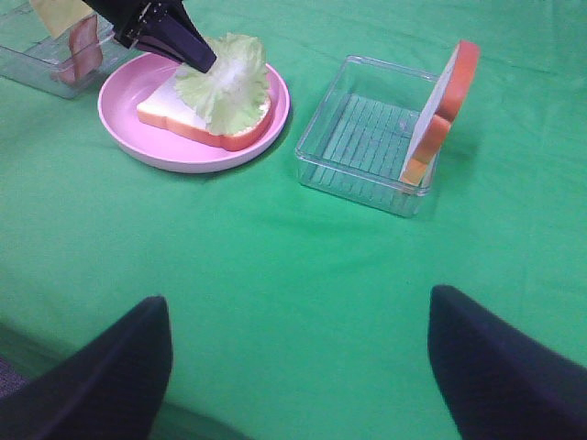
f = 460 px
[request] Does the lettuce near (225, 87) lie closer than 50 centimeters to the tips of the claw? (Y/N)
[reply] Y
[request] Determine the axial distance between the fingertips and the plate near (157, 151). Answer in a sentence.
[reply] Measured along the approach axis, the fingertips are short of the plate near (157, 151) by 37.5 centimeters.
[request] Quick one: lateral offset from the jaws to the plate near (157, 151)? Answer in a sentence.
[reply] Compared with the fingertips, the plate near (157, 151) sits off to the side by 13.6 centimeters to the left.
